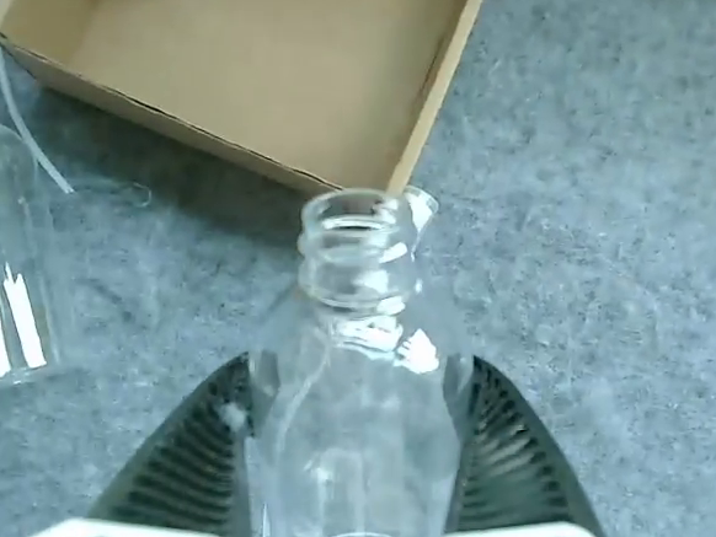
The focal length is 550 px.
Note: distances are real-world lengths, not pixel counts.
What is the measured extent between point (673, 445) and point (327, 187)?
0.180 m

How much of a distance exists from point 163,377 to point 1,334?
0.202 feet

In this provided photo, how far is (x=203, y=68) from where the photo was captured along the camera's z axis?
0.232 m

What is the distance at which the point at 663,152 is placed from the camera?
9.73 inches

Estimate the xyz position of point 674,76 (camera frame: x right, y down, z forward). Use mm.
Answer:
(147, -89, 253)

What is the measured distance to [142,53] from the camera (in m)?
0.230

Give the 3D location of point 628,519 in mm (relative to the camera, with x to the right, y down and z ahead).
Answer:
(111, 103, 226)

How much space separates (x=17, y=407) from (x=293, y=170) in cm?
13.6

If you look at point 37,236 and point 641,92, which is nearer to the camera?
point 37,236

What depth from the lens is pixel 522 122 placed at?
0.243 m

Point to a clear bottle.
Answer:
(356,323)

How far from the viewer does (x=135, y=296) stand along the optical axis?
0.722ft

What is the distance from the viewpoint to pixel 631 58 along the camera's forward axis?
0.252m

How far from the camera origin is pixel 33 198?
22.1cm

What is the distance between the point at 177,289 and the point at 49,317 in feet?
0.157

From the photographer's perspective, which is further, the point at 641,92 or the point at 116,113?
the point at 641,92

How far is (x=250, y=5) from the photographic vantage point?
237mm
